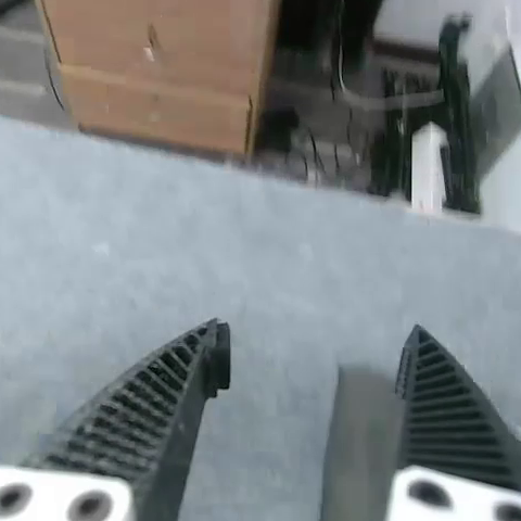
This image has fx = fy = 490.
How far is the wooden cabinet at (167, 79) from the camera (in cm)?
123.6
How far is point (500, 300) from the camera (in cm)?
41.2
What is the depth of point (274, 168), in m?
1.38
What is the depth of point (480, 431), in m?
0.09
